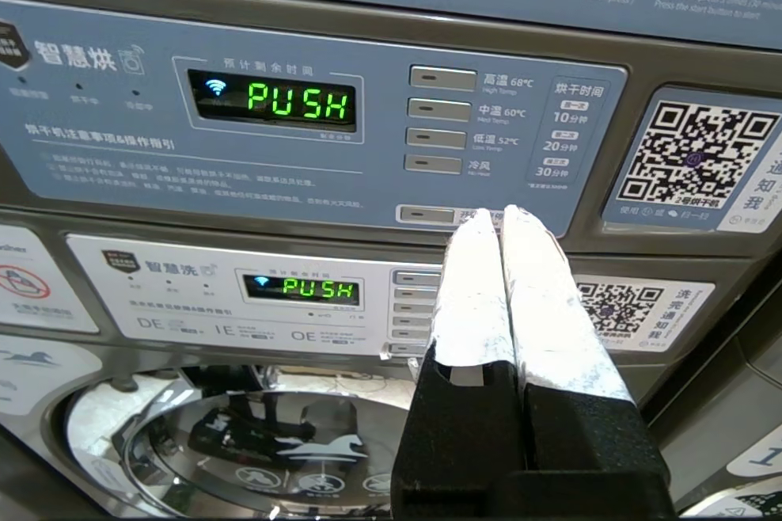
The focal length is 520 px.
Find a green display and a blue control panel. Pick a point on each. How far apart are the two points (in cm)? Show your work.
Green display: at (300, 101), depth ≈ 21.7 cm
Blue control panel: at (104, 150), depth ≈ 23.4 cm
Offset in the image plane ≈ 9.7 cm
Depth offset = 23.4 - 21.7 = 1.7 cm
Distance = √(offset in the image plane² + depth offset²) = √(9.7² + 1.7²) = 9.8 cm
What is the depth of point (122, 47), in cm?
19.9
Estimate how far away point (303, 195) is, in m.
0.254
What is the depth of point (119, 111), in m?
0.219
